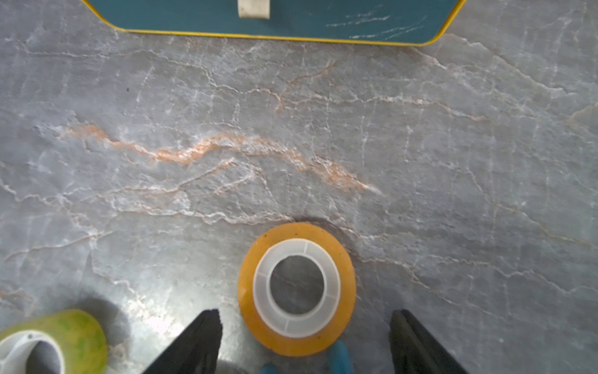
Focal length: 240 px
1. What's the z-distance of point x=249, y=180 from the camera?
Approx. 12.7 cm.
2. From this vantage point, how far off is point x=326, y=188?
Approx. 12.5 cm.
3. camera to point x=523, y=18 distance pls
Approx. 14.0 cm.
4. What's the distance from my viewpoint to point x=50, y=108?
Approx. 13.8 cm.
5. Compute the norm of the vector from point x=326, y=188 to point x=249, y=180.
Approx. 4.0 cm.
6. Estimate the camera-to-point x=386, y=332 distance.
Approx. 11.2 cm.
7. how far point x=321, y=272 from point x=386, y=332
Approx. 3.8 cm.
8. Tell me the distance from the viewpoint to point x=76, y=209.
Approx. 12.7 cm.
